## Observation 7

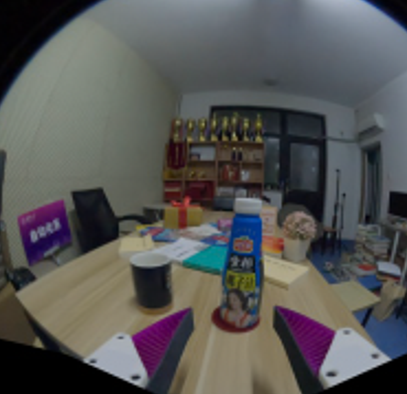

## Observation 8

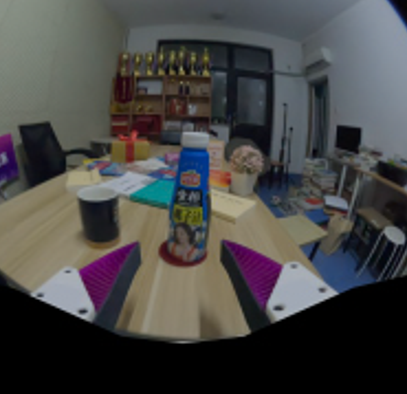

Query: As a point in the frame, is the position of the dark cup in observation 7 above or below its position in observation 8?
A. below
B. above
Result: A
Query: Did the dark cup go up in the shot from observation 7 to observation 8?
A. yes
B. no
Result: A
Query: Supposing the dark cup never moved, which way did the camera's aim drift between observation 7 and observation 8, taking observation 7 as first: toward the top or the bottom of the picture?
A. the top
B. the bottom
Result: B
